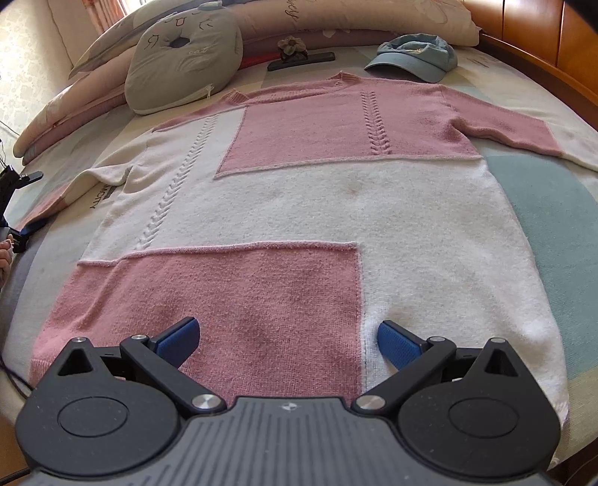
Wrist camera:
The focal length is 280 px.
Would you say the grey cat-face cushion @ 183,56 lies more than 40 cm from where the camera is? Return a boolean. -> True
Would you say the pink-and-white sweater @ 299,202 lies more than 13 cm from where the camera is? Return a boolean. -> True
Would you say the blue cap @ 415,56 lies more than 80 cm from where the camera is? Return a boolean. -> False
Would you say the point at 365,220 lies more than 9.8 cm from where the camera is? Return a boolean. -> True
Would you say the point at 198,214 lies more than 44 cm from where the camera is? Return a boolean. -> False
Would you say the point at 429,245 lies more than 40 cm from where the camera is? Return a boolean. -> False
